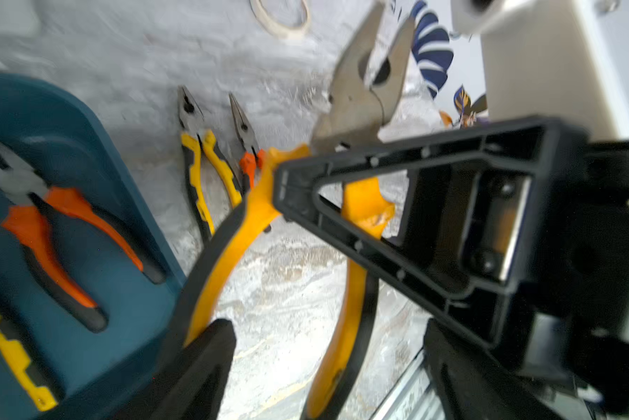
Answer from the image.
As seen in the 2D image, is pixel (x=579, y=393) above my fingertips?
no
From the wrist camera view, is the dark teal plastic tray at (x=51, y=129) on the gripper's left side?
yes
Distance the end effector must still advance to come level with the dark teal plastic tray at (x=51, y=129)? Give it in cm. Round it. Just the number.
14
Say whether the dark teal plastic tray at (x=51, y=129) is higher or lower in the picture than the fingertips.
higher
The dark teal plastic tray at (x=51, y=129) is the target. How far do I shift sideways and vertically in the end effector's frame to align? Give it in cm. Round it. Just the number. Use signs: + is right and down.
(-24, -5)
